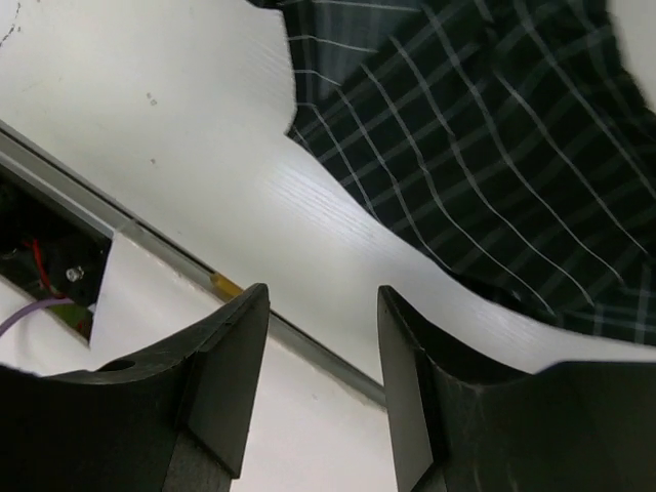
The camera is separated from the point at (276,124) by 23.5 centimeters.
From the point at (192,185) to the point at (276,124) it is 7.4 centimeters.
Of the point at (192,185) and the point at (532,207), the more remote from the camera is the point at (192,185).
Looking through the camera, the point at (159,400) is about 6.2 centimeters away.
Between the point at (89,232) and the point at (518,272), the one that comes first in depth is the point at (518,272).
The distance between the camera and the point at (195,368) comes out to 7.8 centimeters.
